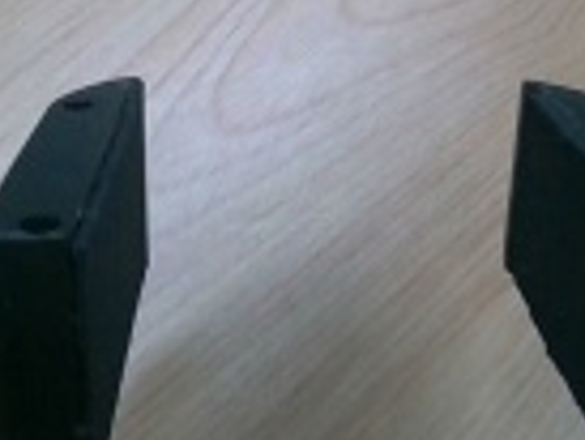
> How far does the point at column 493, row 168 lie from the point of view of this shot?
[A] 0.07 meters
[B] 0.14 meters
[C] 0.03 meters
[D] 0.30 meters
[B]
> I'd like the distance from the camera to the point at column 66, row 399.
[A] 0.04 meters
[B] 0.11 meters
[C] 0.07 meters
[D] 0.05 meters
[C]
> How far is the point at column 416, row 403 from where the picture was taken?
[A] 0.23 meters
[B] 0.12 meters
[B]
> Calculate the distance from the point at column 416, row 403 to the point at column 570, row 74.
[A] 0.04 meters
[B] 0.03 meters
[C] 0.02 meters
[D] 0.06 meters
[D]
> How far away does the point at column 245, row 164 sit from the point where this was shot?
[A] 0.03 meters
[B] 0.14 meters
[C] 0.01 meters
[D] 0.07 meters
[B]
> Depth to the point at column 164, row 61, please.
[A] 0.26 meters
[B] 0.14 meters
[B]
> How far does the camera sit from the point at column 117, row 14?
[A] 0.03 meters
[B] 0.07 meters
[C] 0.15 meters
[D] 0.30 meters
[C]
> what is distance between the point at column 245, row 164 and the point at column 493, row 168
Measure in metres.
0.04 meters
